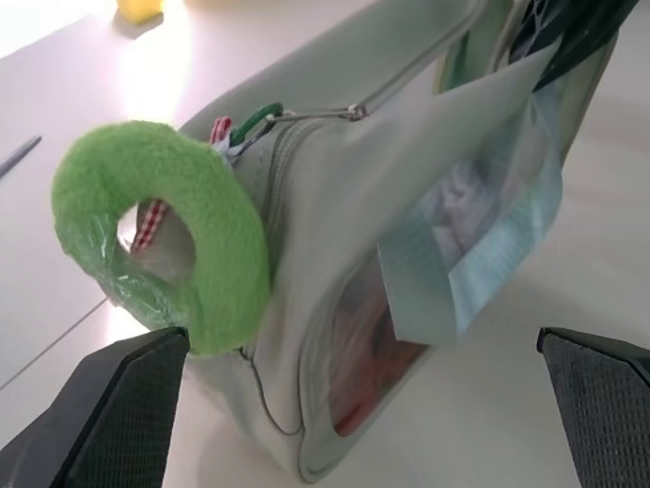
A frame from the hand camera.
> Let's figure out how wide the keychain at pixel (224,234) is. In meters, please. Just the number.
0.080
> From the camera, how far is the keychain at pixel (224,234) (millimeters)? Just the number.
163
